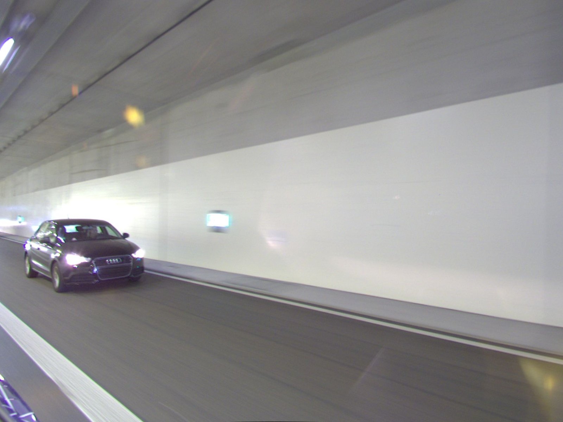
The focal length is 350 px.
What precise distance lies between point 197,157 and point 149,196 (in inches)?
116

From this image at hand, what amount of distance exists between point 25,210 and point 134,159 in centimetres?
1765

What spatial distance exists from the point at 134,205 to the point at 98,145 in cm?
451

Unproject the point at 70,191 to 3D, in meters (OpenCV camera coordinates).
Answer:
(-10.58, -0.96, 17.43)

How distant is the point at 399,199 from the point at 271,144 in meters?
3.26

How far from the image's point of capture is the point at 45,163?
21098mm

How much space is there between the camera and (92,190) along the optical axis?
15392mm

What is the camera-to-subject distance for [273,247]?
304 inches

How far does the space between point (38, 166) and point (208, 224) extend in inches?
751

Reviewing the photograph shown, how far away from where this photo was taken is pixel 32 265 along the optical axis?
8.04 meters

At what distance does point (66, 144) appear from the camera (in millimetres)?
16394

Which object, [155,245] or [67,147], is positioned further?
[67,147]

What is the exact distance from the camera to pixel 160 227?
438 inches

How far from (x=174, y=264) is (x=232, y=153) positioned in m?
3.96

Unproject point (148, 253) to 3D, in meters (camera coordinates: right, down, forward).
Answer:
(-4.46, 1.37, 11.64)

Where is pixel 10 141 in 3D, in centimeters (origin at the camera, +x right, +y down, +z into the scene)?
(-1247, -309, 1592)

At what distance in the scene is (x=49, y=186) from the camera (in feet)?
66.7

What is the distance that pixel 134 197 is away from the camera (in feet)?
41.0

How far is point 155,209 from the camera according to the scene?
37.4 ft
